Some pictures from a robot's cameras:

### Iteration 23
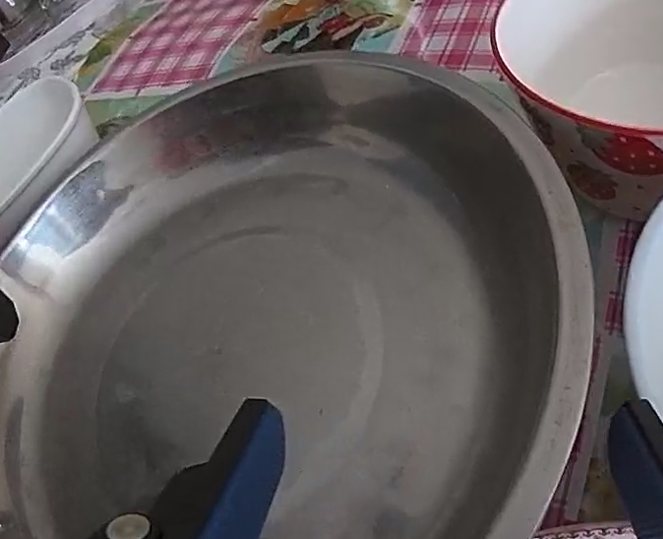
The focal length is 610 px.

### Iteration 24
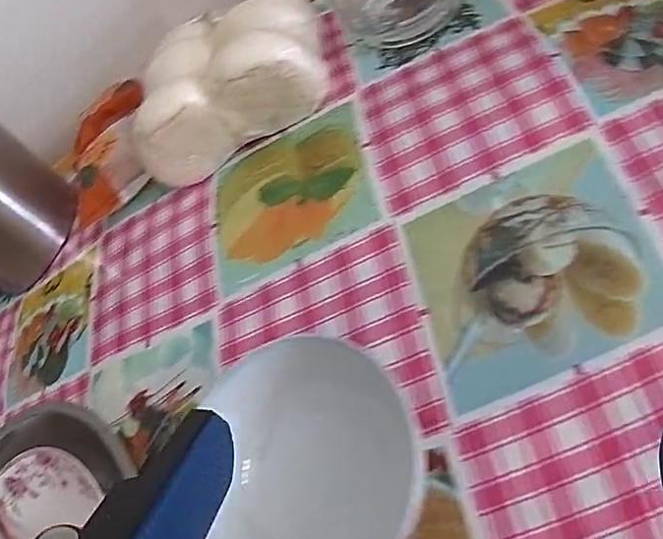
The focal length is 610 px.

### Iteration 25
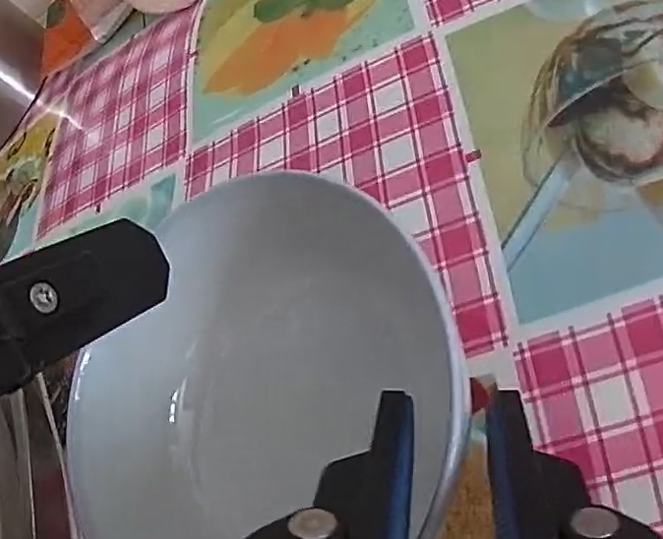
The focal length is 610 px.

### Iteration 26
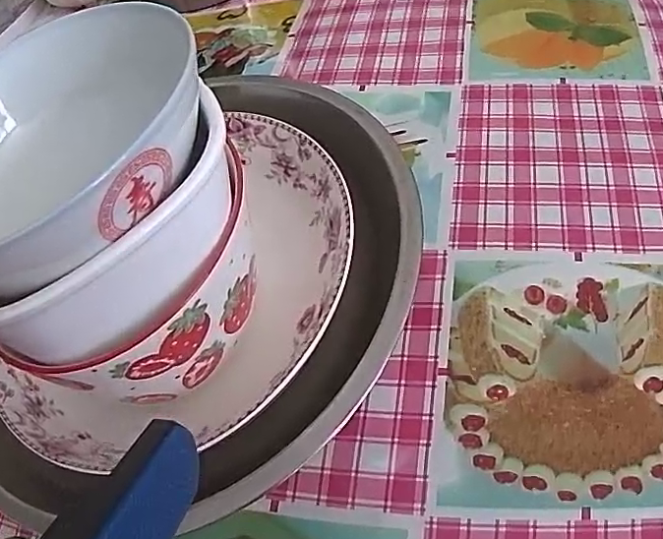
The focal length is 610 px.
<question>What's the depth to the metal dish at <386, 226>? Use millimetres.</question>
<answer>226</answer>
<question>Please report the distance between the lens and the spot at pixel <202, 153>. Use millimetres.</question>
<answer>173</answer>
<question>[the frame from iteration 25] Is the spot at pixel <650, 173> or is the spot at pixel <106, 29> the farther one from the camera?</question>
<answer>spot at pixel <106, 29></answer>
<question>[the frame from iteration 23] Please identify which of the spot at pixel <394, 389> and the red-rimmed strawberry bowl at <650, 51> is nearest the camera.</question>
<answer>spot at pixel <394, 389></answer>
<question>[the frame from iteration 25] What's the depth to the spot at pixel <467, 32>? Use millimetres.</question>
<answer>204</answer>
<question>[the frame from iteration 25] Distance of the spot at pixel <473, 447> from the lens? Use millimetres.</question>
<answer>152</answer>
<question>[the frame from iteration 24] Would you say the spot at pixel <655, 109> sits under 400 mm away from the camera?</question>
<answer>Yes</answer>
